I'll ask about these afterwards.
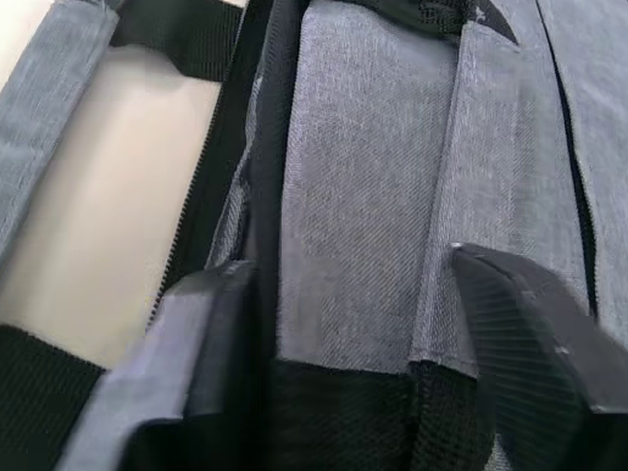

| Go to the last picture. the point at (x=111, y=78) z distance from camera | 125 mm |
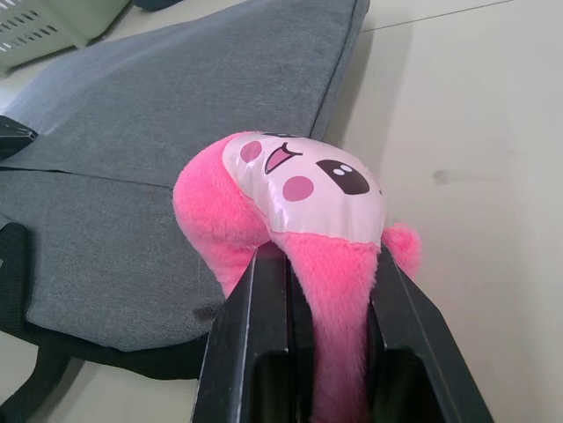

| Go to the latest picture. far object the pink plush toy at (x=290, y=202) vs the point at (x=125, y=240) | the point at (x=125, y=240) |
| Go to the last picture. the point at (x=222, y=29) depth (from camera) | 205 mm |
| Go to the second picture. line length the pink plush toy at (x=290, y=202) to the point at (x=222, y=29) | 175 mm |
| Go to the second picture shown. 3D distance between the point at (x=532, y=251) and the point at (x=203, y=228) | 113 mm |
